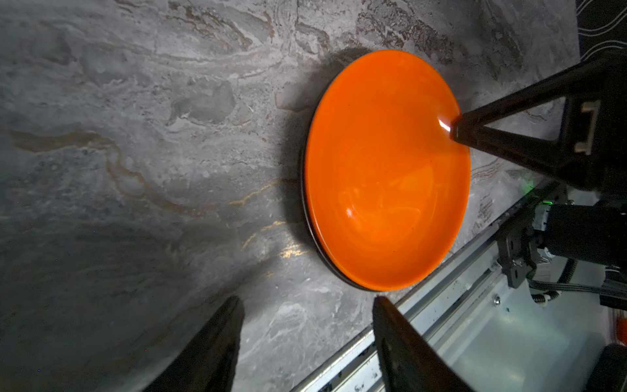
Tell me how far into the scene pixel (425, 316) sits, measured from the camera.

Around 19.6 centimeters.

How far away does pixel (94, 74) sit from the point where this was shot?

Around 9.7 centimeters.

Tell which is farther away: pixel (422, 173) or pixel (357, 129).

Pixel (422, 173).

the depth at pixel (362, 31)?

Around 16.4 centimeters.

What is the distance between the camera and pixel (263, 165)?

Around 13.1 centimeters.

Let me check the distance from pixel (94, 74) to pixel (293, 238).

Around 12.3 centimeters.

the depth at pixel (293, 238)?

Around 14.0 centimeters.

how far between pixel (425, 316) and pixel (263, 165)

Around 19.0 centimeters.

